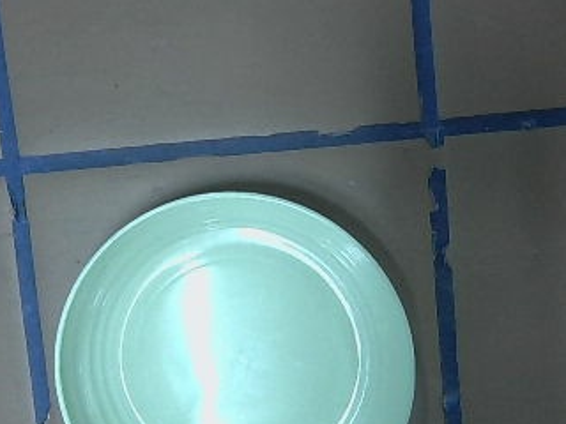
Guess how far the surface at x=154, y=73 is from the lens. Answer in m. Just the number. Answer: 0.464
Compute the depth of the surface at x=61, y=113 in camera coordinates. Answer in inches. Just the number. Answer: 18.5
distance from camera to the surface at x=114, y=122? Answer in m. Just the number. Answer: 0.468
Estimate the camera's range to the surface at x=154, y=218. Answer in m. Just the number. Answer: 0.462
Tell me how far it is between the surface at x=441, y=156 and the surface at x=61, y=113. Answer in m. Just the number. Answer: 0.218
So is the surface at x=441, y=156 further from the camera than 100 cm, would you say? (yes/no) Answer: No.
